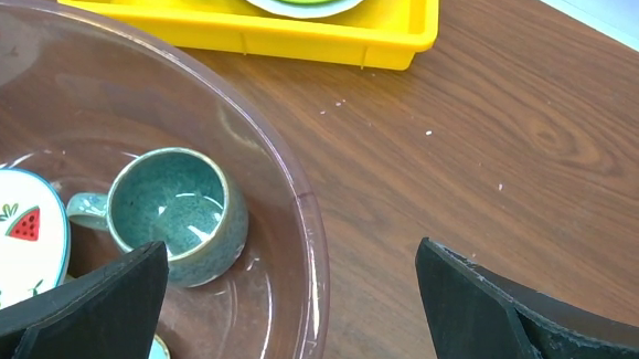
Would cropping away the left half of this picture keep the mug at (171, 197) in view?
No.

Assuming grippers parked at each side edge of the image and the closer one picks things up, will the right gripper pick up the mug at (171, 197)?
No.

